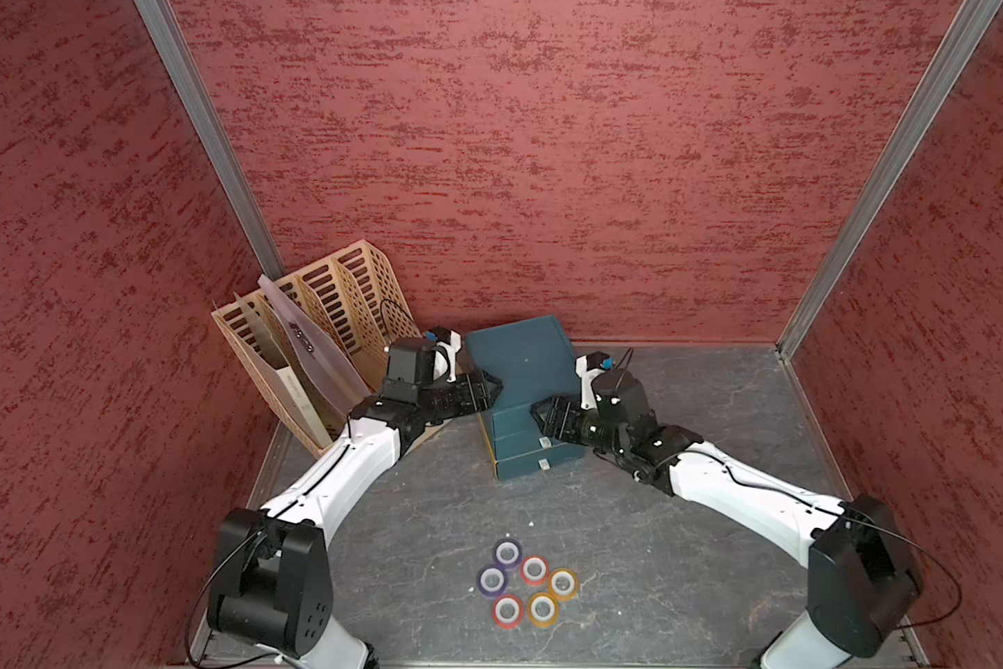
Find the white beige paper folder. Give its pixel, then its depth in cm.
(278, 361), 78.6 cm
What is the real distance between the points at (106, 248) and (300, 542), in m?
0.538
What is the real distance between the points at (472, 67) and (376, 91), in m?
0.166
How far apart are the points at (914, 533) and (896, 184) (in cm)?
62.8
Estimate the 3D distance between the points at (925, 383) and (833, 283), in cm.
33.5
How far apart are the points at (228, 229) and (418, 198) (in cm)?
36.5
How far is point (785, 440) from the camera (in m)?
1.065
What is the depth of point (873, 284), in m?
0.978
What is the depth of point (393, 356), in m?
0.672
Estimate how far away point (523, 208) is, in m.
0.991
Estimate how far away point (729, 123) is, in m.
0.863
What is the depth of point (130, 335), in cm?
71.3
